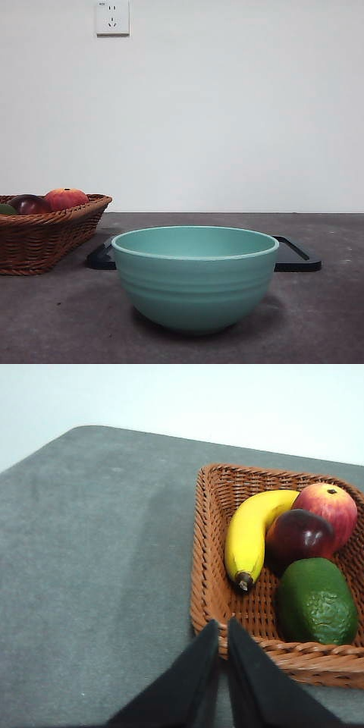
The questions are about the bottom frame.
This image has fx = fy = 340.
left or right from the fingertips to the avocado @ (x=318, y=603)	Right.
fingers to the banana @ (x=250, y=538) forward along the gripper's axis	19.0 cm.
end effector to the avocado @ (x=318, y=603) axial	10.7 cm.
the red-orange fruit @ (x=328, y=506) horizontal side vs hand	Right.
